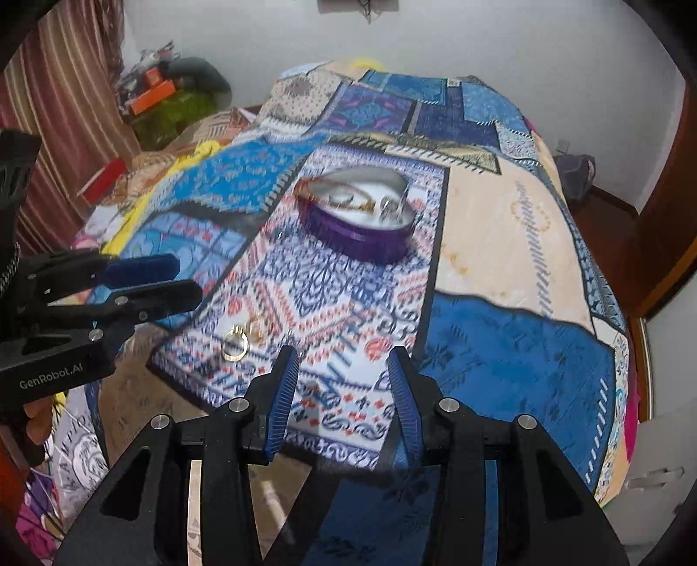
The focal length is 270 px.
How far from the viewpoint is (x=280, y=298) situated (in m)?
0.19

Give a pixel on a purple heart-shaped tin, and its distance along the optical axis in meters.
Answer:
(357, 246), 0.198 meters

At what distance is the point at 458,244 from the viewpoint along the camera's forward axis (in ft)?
0.72

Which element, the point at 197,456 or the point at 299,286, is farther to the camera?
the point at 299,286

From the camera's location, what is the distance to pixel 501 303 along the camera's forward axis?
17.6cm

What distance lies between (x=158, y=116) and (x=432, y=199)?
67.42 inches

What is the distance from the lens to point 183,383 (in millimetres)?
144

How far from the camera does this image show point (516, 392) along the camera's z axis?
4.76 inches

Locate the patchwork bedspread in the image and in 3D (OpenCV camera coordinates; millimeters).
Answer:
(501, 340), at (106, 34, 151)

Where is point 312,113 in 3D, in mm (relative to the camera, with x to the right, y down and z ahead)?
(-63, -412, 538)

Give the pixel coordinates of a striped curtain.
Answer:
[52,109]

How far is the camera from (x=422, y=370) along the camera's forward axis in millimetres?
140

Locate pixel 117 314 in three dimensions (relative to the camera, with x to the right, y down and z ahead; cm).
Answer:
(-9.7, 1.1, 8.8)

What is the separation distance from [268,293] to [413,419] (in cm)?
14.7

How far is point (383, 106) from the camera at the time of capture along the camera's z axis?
51.8 cm

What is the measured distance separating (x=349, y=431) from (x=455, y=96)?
80.7 cm

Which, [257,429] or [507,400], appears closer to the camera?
[257,429]

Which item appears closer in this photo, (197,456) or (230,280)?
(197,456)

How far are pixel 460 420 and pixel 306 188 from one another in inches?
7.69

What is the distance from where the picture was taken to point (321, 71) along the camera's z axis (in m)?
0.58
